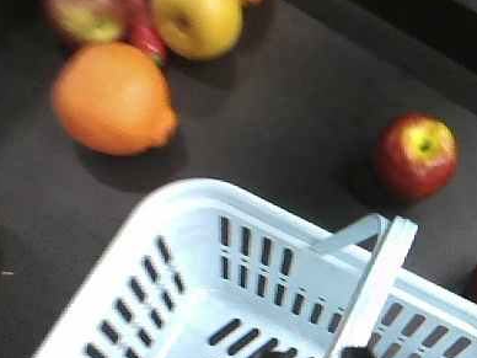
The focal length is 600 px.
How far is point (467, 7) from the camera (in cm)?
59.7
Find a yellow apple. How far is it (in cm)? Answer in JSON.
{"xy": [196, 5], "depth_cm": 56.5}
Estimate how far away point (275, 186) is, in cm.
58.6
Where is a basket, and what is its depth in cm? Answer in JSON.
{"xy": [212, 279], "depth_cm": 51.0}
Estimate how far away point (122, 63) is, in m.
0.524
